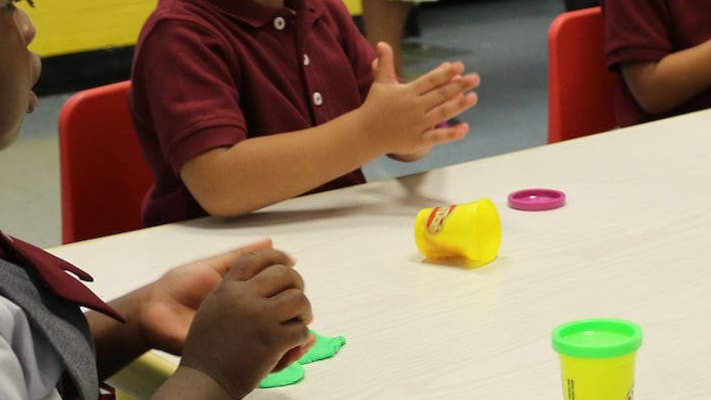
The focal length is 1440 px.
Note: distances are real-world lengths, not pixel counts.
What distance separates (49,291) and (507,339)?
13.8 inches

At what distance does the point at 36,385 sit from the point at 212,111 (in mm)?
705

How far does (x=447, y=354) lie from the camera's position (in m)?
1.10

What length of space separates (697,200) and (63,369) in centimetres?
75

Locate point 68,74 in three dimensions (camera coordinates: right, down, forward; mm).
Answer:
(-1009, -444, 5112)

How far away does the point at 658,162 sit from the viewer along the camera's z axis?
5.47 feet

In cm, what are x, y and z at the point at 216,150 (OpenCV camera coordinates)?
(-15, -6, 161)

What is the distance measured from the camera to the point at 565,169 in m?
1.66

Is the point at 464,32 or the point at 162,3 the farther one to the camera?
the point at 464,32

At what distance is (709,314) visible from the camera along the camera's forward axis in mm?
1153

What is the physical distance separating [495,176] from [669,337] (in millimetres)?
573

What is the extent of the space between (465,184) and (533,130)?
2.76 m

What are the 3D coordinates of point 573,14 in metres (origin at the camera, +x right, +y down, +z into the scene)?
(0.35, -0.30, 2.27)

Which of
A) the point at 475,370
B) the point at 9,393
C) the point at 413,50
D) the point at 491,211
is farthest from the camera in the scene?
the point at 413,50

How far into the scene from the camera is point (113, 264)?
1398 mm

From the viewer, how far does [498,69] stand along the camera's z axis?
17.4 feet

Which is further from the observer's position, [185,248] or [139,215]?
[139,215]

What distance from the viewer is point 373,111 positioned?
158cm

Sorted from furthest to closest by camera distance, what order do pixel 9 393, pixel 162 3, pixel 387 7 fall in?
1. pixel 387 7
2. pixel 162 3
3. pixel 9 393

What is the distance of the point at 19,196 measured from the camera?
3.80 meters

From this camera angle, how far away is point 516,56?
5533 mm

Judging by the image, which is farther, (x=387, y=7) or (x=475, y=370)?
(x=387, y=7)

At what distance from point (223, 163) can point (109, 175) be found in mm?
301
